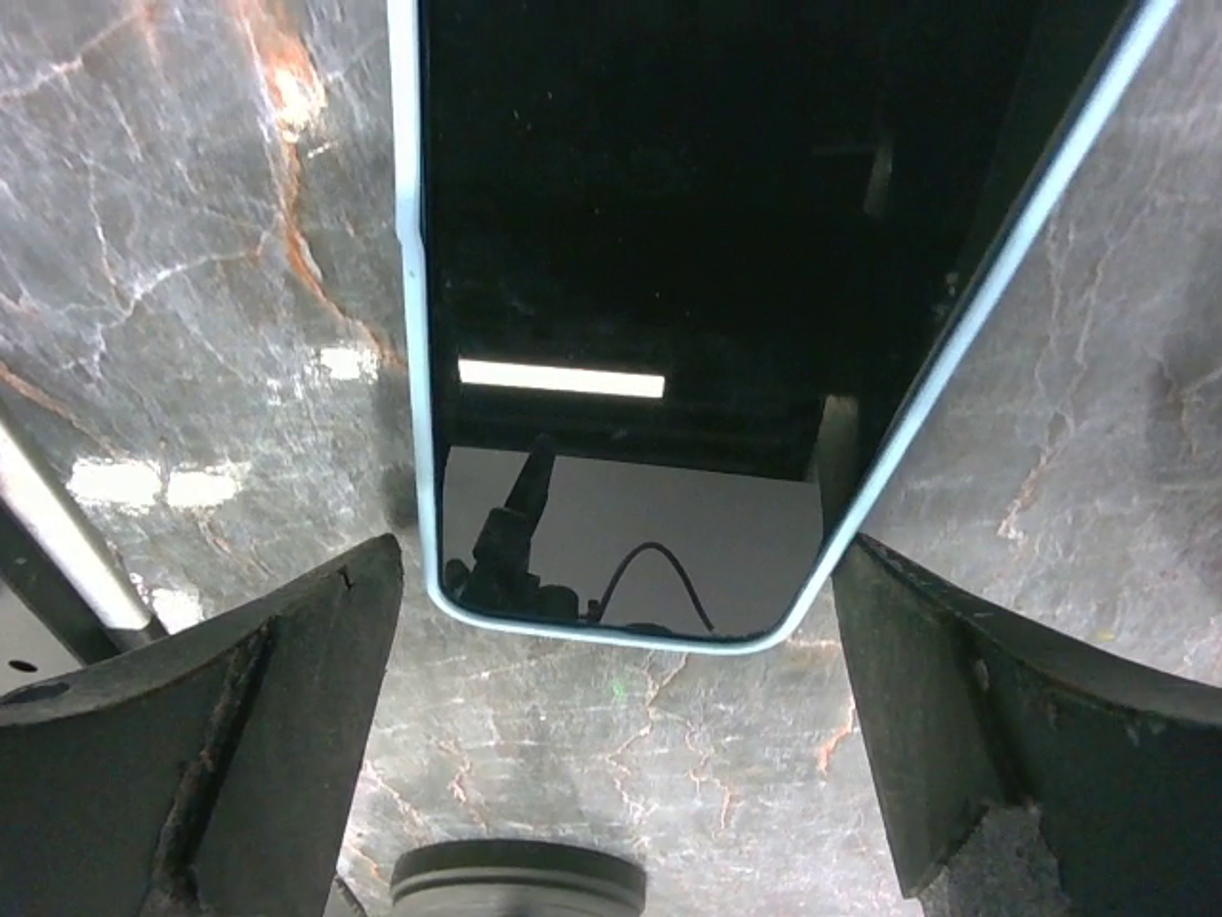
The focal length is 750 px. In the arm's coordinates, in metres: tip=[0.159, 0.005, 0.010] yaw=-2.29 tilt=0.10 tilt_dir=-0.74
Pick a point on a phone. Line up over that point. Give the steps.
Phone: pixel (715, 237)
Spot straight below the gripper: (613, 554)
Gap right in the image ≈ 0.014 m
Gap up in the image ≈ 0.073 m
Image right, in the arm's axes = (cos(yaw), sin(yaw)) = (cos(-2.29), sin(-2.29)) = (-0.659, -0.752)
Image up, in the arm's axes = (-sin(yaw), cos(yaw)) = (0.752, -0.659)
Move = gap right * image right + gap up * image up = 0.014 * (-0.659, -0.752) + 0.073 * (0.752, -0.659) = (0.046, -0.059) m
New position = tip + move = (0.159, 0.005) + (0.046, -0.059) = (0.205, -0.054) m
Length of the move = sqrt(0.046^2 + (-0.059)^2) = 0.075 m
Lined up before moving (within 0.02 m)? 0.075 >= 0.02, so no
